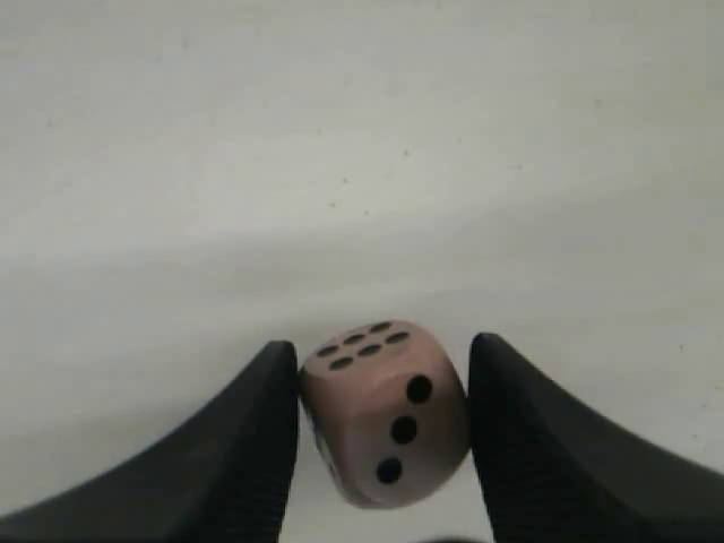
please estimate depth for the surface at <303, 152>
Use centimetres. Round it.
20 cm

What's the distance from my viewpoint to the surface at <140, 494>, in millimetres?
67 mm

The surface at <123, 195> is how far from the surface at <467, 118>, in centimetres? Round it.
13 cm

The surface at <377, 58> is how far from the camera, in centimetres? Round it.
21 cm

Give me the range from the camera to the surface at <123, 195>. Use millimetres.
194 mm

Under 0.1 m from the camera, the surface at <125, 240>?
no

